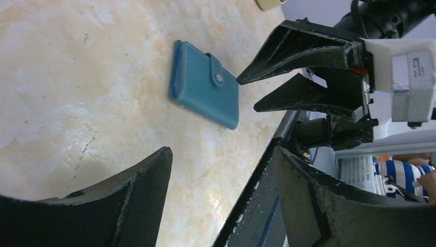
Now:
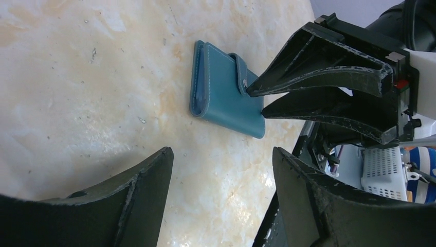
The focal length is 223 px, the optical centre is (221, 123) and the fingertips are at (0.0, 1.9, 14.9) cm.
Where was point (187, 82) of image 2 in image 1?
[166, 72]
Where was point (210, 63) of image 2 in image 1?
[187, 57]
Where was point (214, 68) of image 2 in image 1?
[191, 63]
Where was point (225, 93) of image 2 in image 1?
[200, 84]
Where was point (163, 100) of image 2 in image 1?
[144, 84]
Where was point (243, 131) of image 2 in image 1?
[217, 121]
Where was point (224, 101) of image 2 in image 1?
[199, 91]
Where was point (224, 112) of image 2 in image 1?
[199, 101]
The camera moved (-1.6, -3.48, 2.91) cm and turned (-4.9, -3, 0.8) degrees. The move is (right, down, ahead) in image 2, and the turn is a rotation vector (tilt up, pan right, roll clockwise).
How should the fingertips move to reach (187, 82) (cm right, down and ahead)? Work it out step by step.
Same point in image 1: (166, 72)
Lens distortion: small
Corrected for the turn = (166, 72) rotated by (4.9, 3, -0.8) degrees = (176, 53)
Shift in y = 53 - 82 = -29 px
Pixels from centre = 53 - 123 = -70 px
Depth = (focal length * move down - pixels from centre * move ahead) / shift = (223 * (-3.48) - (-70) * 2.91) / (-29) = (-776.04 - (-203.7)) / (-29) = -572.34 / (-29) = 19.7 cm
Right of the camera = (x - centre x) * depth / focal length = (187 - 221) * 19.7 / 223 = -3.0 cm
Down from the camera = (y - centre y) * depth / focal length = (82 - 123) * 19.7 / 223 = -3.6 cm
From the fingertips = (right, down, depth) - fingertips = (-3.0, -3.6, 19.7) - (0.0, 1.9, 14.9) = (-3.0, -5.5, 4.8) cm
Between the fingers? no
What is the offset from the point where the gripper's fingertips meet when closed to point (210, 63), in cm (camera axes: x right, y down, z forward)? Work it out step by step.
Same point in image 1: (187, 57)
Lens distortion: small
Corrected for the turn = (187, 57) rotated by (4.9, 3, -0.8) degrees = (197, 37)
Shift in y = 37 - 63 = -26 px
Pixels from centre = 37 - 123 = -86 px
Depth = (focal length * move down - pixels from centre * move ahead) / shift = (223 * (-3.48) - (-86) * 2.91) / (-26) = (-776.04 - (-250.26)) / (-26) = -525.78 / (-26) = 20.2 cm
Right of the camera = (x - centre x) * depth / focal length = (210 - 221) * 20.2 / 223 = -1.0 cm
Down from the camera = (y - centre y) * depth / focal length = (63 - 123) * 20.2 / 223 = -5.4 cm
From the fingertips = (right, down, depth) - fingertips = (-1.0, -5.4, 20.2) - (0.0, 1.9, 14.9) = (-1.0, -7.3, 5.3) cm
Between the fingers? no
